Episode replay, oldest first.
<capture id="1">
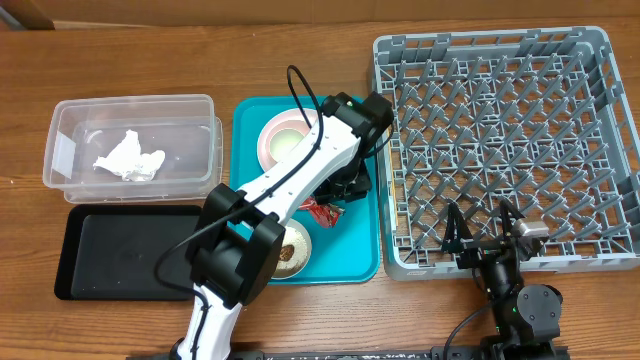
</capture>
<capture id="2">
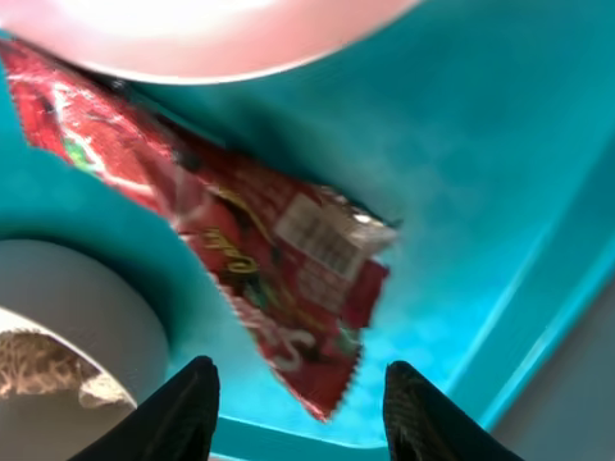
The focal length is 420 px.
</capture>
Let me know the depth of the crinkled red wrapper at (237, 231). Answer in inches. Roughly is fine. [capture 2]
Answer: approximately 5 inches
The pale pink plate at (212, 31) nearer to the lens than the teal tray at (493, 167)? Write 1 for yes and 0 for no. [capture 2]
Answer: 1
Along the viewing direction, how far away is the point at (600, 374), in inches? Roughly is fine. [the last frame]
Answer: approximately 5 inches
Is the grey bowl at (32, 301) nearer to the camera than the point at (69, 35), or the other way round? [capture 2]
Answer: the point at (69, 35)
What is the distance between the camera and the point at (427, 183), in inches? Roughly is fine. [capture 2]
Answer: approximately 5 inches
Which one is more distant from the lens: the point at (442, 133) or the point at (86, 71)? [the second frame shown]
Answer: the point at (442, 133)
